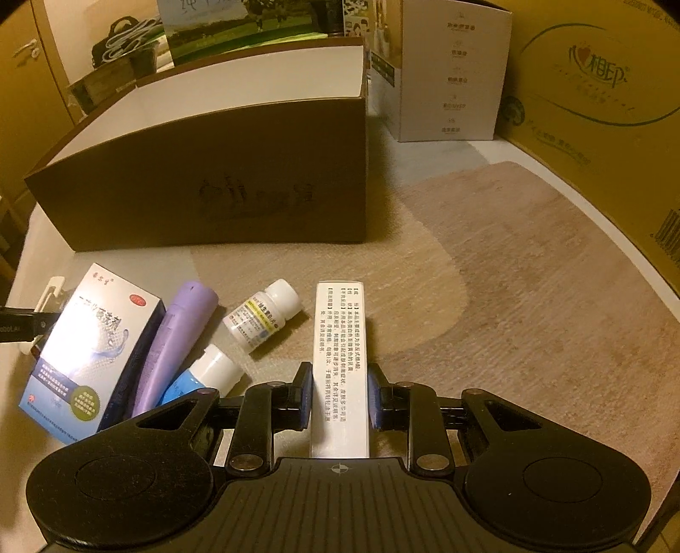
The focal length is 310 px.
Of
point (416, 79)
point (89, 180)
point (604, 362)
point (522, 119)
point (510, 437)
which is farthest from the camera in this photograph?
point (522, 119)

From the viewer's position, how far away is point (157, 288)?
0.237 m

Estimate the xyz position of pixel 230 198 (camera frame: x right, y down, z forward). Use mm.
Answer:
(-79, -70, 215)

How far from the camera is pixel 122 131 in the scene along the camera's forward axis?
0.327 metres

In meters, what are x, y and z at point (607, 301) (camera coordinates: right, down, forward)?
(0.228, 0.006, 0.198)

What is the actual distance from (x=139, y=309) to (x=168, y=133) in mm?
117

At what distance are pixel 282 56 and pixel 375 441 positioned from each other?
1.362 feet

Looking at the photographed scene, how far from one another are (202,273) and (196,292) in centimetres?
5.1

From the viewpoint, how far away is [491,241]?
0.243m

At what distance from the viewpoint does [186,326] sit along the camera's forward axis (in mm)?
188

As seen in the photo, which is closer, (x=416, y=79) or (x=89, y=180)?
(x=89, y=180)

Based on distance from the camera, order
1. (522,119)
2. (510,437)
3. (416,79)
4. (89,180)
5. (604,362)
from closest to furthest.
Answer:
(510,437)
(604,362)
(89,180)
(416,79)
(522,119)

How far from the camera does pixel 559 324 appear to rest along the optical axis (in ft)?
0.633

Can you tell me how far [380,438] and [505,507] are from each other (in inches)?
4.60

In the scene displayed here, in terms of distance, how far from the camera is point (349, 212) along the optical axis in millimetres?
222

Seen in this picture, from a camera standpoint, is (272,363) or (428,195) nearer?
(272,363)

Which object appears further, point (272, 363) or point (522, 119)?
point (522, 119)

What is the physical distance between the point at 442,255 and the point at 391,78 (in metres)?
0.221

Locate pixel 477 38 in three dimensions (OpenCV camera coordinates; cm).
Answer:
(14.8, -27.2, 23.1)

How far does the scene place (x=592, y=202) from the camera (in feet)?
0.873

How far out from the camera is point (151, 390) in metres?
0.160

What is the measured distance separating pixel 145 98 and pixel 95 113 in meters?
0.101

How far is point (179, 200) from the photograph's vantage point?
0.713 ft
